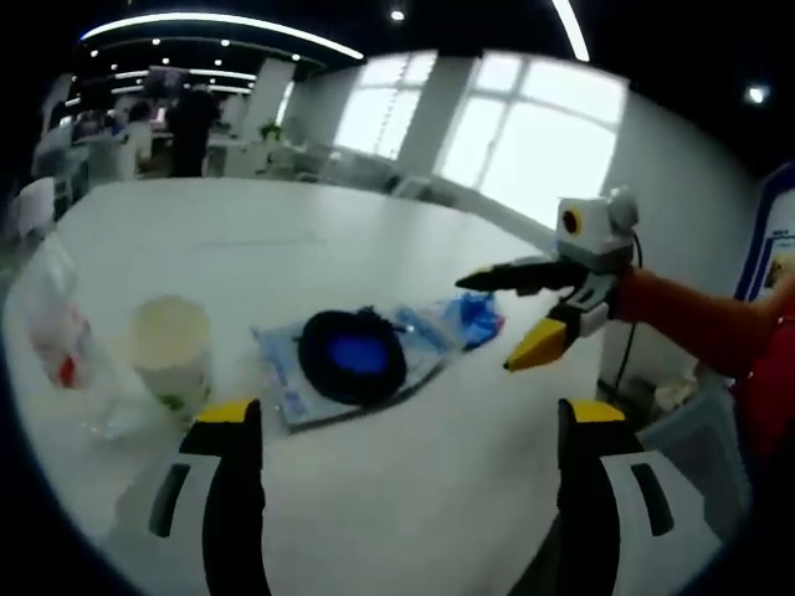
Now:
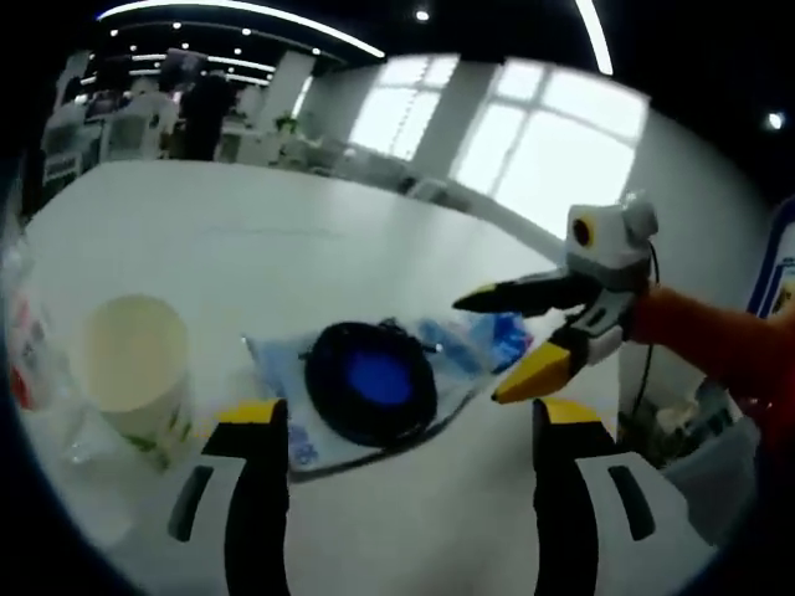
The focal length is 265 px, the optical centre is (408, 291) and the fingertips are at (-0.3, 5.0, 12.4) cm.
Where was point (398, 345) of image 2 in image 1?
[373, 327]
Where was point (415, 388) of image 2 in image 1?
[389, 360]
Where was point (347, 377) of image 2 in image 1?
[331, 354]
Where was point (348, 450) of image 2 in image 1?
[332, 407]
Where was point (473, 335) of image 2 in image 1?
[444, 319]
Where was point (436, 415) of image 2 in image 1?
[405, 382]
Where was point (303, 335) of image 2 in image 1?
[295, 323]
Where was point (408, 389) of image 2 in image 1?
[383, 361]
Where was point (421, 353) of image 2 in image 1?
[393, 333]
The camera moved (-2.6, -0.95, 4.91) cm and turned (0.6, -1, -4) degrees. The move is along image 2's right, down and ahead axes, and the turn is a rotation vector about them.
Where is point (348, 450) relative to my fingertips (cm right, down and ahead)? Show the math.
Match in image 1: (332, 407)
Lens distortion: too large to triangulate
Estimated depth ≈ 14.5 cm
Right of the camera ≈ -3.8 cm
Down from the camera ≈ 10.2 cm
From the fingertips = (right, down, depth) - fingertips = (-3.8, 10.2, 14.5) - (-0.3, 5.0, 12.4) = (-3.5, 5.2, 2.1) cm
Is that point where the fingertips would close? no
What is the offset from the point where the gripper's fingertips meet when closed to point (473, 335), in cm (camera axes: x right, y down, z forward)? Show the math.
Match in image 1: (444, 319)
Lens distortion: too large to triangulate
Estimated depth ≈ 31.9 cm
Right of the camera ≈ 8.2 cm
Down from the camera ≈ 5.5 cm
From the fingertips = (right, down, depth) - fingertips = (8.2, 5.5, 31.9) - (-0.3, 5.0, 12.4) = (8.5, 0.5, 19.5) cm
Is that point where the fingertips would close? no
